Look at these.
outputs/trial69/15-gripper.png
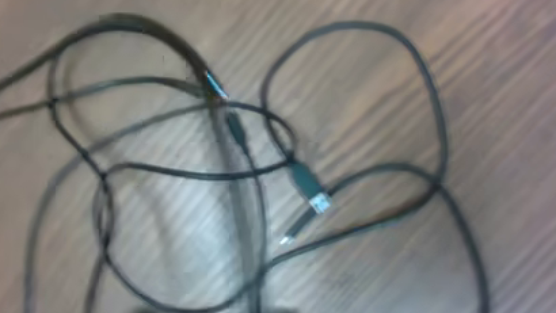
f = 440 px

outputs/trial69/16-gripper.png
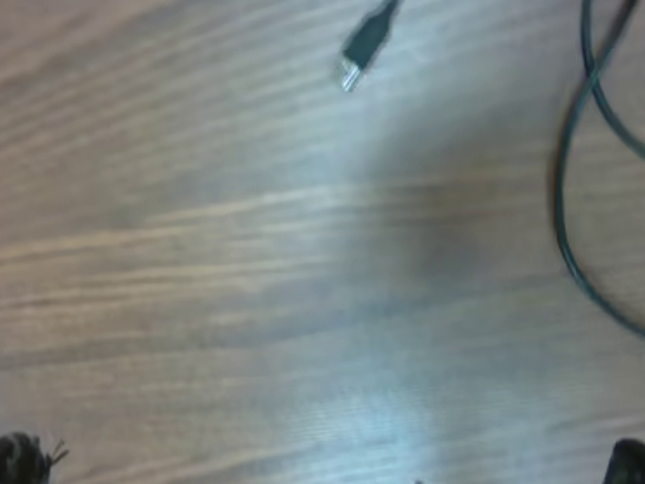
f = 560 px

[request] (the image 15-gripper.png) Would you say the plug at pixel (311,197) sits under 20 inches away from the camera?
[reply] yep
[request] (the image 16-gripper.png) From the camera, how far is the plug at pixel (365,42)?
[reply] 11.5 inches or so.
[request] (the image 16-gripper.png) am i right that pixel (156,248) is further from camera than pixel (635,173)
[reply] yep
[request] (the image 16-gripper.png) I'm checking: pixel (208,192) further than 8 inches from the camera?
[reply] yep
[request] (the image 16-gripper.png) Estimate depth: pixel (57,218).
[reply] 13.8 inches from the camera.
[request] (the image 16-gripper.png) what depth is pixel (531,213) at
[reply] 11.9 inches from the camera.
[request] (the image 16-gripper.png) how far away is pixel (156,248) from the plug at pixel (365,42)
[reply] 6.7 inches or so.
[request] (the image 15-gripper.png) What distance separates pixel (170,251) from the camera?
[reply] Roughly 13.8 inches from the viewpoint.
